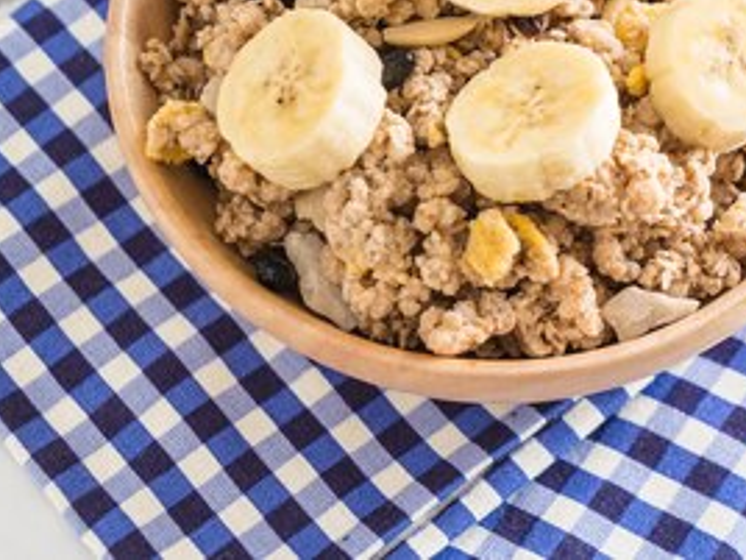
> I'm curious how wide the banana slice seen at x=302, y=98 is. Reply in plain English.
Somewhere near 1.2 inches.
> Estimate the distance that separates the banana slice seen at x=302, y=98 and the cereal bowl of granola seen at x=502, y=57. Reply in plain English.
Roughly 1.6 inches in a straight line.
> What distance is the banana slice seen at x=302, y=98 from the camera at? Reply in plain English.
About 24.6 inches.
